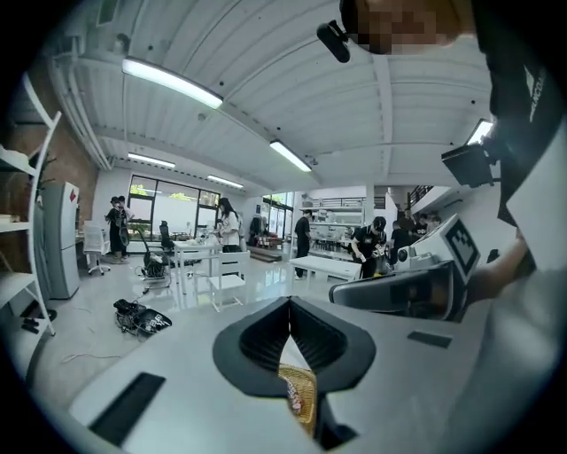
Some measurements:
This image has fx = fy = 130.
I'd like the distance from the camera to the point at 308,158. Use centimetres. Reply in plain English. -> It's 277 centimetres away.
How far into the scene is the point at 279,287, counting from the camera? Use centimetres. Reply in plain English. -> Depth: 249 centimetres.
Work out whether the point at 224,140 or the point at 369,219 is the more distant one. Reply in plain English. -> It's the point at 369,219.
Depth of the point at 226,154 minus depth of the point at 388,140? Use centimetres. Reply in plain English. -> Depth difference is 122 centimetres.
